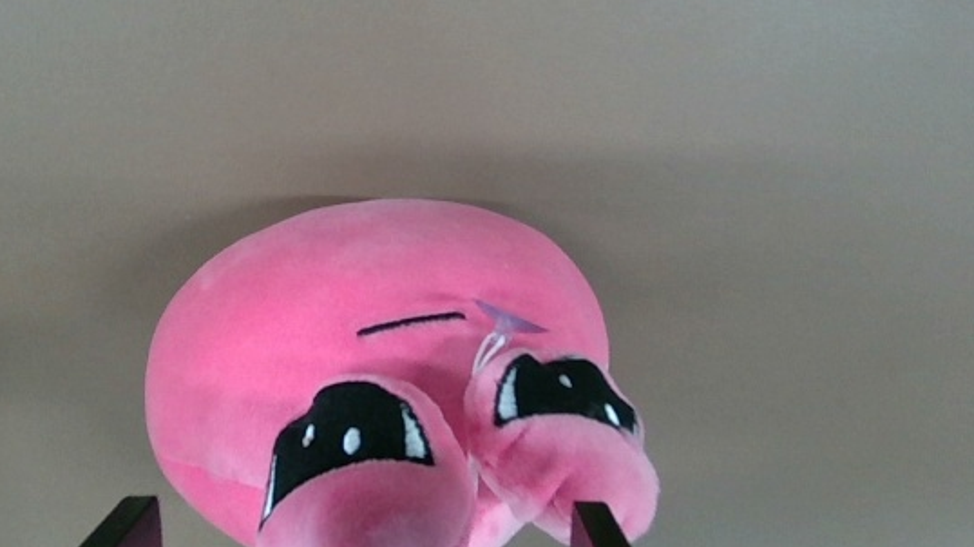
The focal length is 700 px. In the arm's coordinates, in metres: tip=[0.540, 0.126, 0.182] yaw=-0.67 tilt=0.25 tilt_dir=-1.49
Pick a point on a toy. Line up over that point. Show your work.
Toy: at (382, 392)
Spot straight below the gripper: (374, 518)
Gap right in the image: about 0.006 m
Gap up in the image: about 0.020 m
Image right, in the arm's axes = (cos(yaw), sin(yaw)) = (cos(-0.67), sin(-0.67)) = (0.784, -0.621)
Image up, in the arm's axes = (-sin(yaw), cos(yaw)) = (0.621, 0.784)
Move = gap right * image right + gap up * image up = 0.006 * (0.784, -0.621) + 0.020 * (0.621, 0.784) = (0.017, 0.012) m
New position = tip + move = (0.540, 0.126) + (0.017, 0.012) = (0.557, 0.138) m
Length of the move = sqrt(0.017^2 + 0.012^2) = 0.021 m
Lined up before moving (within 0.02 m)? 0.021 >= 0.02, so no
